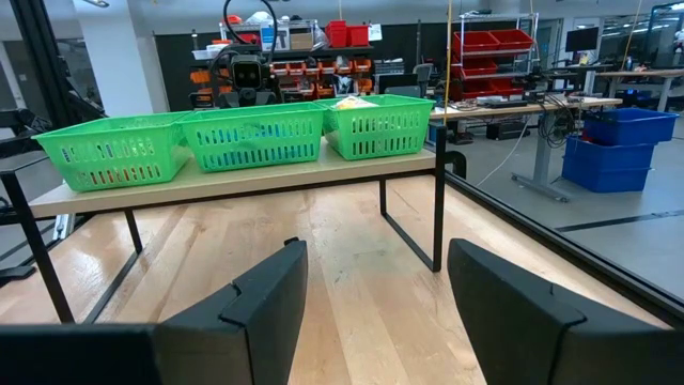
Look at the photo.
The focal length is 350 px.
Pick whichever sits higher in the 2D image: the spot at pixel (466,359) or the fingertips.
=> the fingertips
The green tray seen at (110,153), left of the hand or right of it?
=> left
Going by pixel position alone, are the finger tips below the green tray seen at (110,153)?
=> yes
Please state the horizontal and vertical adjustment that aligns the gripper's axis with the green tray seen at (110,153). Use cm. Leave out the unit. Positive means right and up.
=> [-22.9, -2.1]
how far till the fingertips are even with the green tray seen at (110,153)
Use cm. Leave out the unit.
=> 21.5
